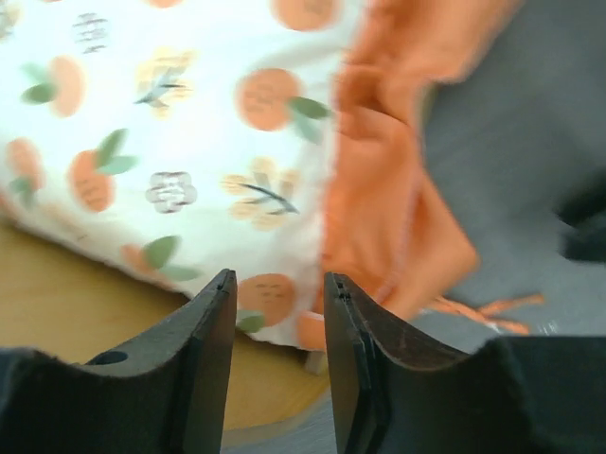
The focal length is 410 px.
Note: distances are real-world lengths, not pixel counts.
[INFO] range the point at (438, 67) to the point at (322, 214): 10 centimetres.
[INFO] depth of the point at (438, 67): 22 centimetres.
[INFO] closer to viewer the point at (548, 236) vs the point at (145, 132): The point at (145, 132).
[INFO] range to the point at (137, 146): 23 centimetres.
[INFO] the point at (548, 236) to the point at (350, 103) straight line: 17 centimetres.
